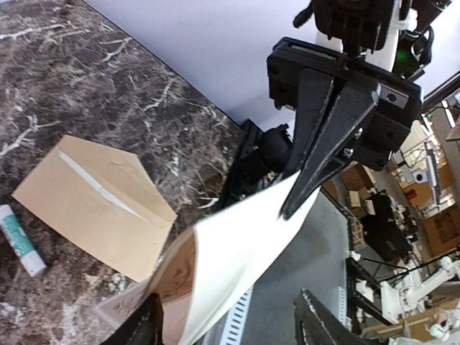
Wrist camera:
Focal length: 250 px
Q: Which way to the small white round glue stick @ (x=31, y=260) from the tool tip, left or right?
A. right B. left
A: B
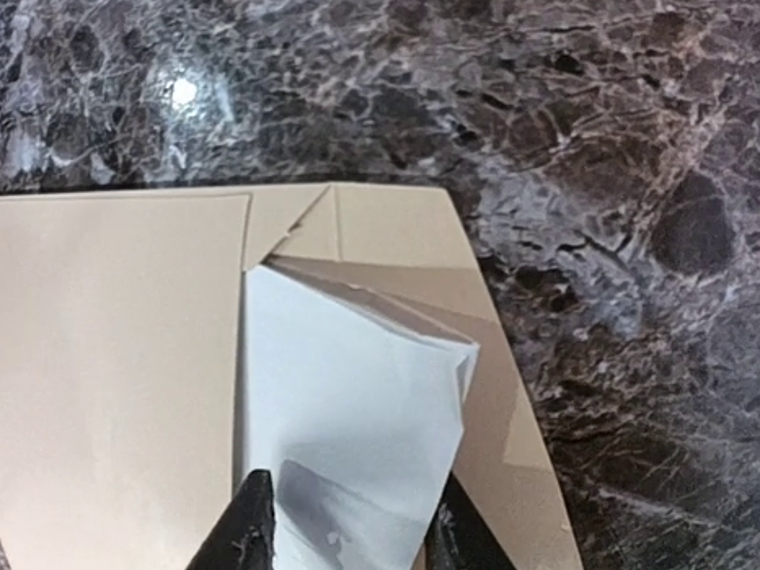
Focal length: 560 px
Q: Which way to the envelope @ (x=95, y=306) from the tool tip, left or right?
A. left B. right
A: A
